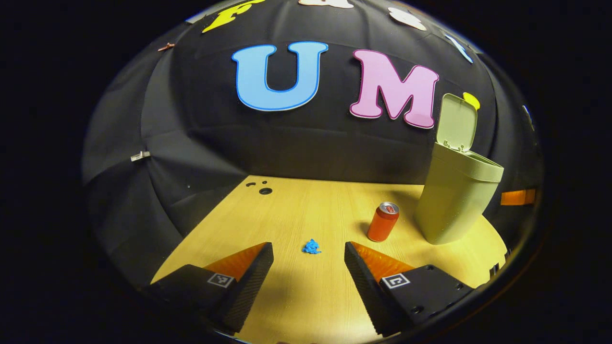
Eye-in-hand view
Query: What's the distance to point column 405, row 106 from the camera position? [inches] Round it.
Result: 17
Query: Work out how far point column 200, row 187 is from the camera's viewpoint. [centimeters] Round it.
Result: 61
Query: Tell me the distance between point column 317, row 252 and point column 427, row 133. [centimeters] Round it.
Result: 62
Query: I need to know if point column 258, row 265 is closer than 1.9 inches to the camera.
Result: No
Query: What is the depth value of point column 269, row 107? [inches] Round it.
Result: 19
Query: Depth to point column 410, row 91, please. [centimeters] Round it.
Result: 39
